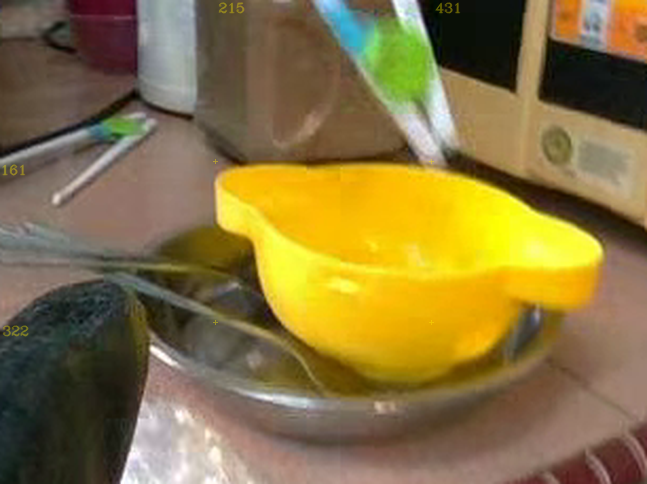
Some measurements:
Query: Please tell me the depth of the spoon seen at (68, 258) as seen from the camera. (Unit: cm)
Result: About 31.3 cm
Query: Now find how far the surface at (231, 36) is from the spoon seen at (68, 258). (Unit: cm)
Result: About 21.1 cm
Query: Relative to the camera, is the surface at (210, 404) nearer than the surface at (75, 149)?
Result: Yes
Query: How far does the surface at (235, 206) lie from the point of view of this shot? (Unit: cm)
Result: About 30.9 cm
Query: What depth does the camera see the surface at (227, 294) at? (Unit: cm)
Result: About 32.0 cm
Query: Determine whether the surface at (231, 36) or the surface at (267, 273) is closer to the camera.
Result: The surface at (267, 273)
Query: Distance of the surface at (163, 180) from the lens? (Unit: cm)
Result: About 49.6 cm
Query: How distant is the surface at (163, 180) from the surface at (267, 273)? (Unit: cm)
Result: About 22.3 cm
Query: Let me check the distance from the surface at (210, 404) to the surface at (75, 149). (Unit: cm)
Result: About 29.0 cm
